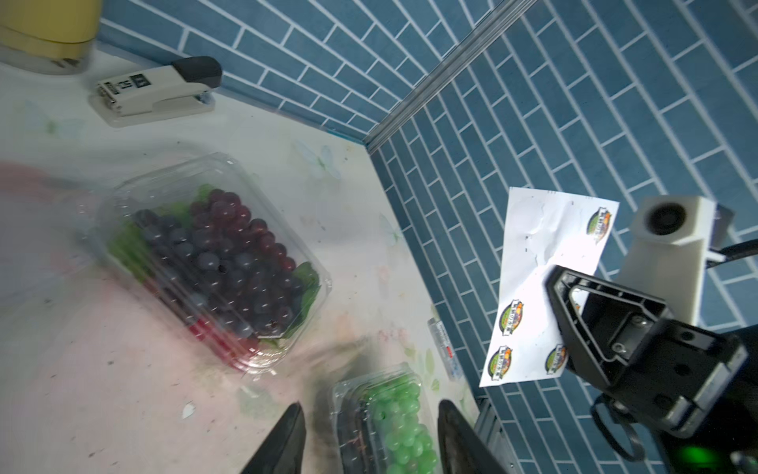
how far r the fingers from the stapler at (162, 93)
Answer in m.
Around 0.394 m

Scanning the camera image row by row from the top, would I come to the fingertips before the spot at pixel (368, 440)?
Yes

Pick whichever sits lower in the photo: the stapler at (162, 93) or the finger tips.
The finger tips

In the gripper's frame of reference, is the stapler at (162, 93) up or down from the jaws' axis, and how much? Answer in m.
Up: 0.105 m

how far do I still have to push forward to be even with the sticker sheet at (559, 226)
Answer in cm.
Around 8.5 cm

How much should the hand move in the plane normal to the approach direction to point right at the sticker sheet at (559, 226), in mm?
Right: 112 mm / up: 31 mm

